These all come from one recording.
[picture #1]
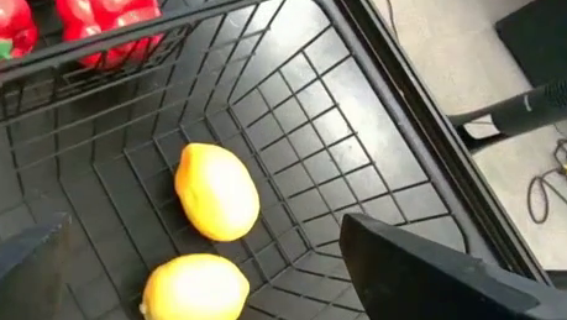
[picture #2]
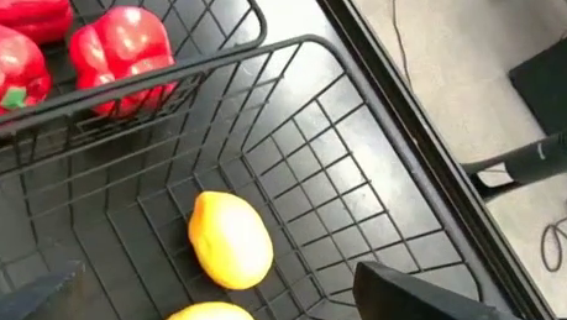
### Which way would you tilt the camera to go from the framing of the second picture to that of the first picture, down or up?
down

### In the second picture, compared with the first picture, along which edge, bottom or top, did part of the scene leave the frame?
bottom

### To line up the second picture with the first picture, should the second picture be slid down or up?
up

